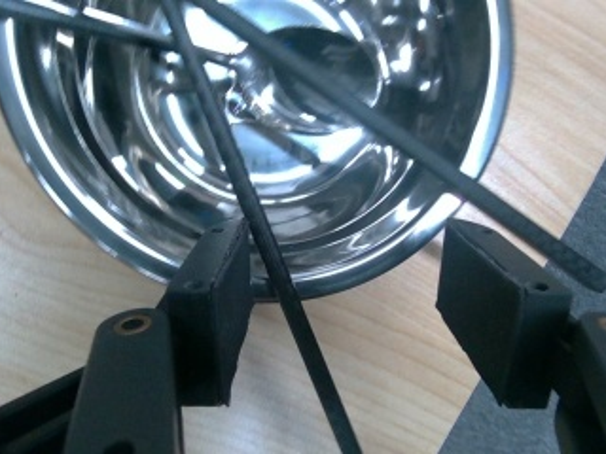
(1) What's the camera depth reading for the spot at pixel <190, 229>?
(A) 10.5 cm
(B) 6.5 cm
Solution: (A) 10.5 cm
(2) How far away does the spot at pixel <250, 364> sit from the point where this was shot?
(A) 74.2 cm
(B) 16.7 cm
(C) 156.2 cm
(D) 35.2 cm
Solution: (B) 16.7 cm
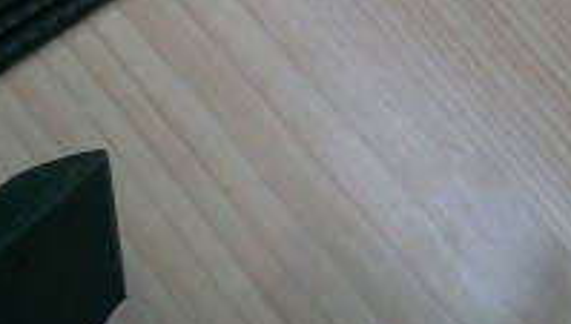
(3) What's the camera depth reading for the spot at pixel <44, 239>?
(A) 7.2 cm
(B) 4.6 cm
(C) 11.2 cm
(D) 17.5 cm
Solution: (A) 7.2 cm
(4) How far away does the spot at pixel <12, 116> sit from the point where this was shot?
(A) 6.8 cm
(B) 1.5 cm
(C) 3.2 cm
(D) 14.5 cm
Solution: (D) 14.5 cm
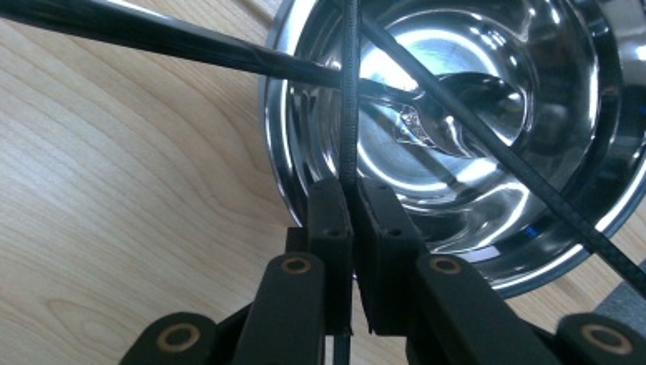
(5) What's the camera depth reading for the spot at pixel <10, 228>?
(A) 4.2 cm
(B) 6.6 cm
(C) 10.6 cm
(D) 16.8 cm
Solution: (D) 16.8 cm
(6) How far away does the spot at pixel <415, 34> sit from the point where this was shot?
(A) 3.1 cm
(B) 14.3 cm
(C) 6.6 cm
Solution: (B) 14.3 cm
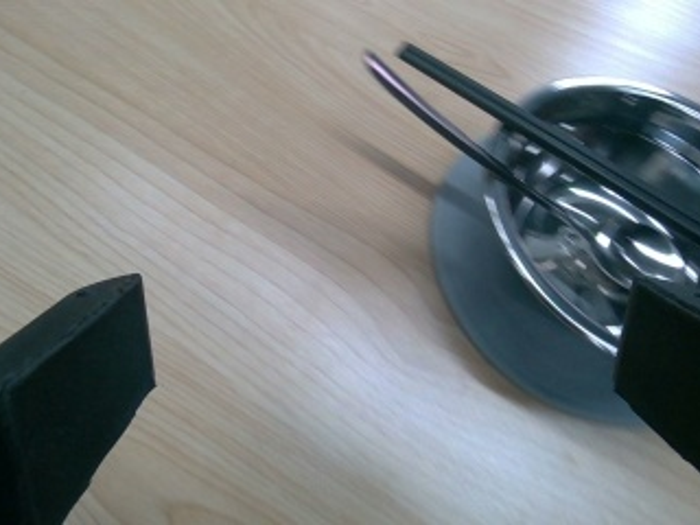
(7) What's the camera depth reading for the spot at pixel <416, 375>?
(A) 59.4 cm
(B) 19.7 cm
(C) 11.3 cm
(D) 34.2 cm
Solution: (B) 19.7 cm
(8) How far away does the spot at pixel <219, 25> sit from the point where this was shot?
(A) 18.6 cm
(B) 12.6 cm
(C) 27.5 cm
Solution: (C) 27.5 cm
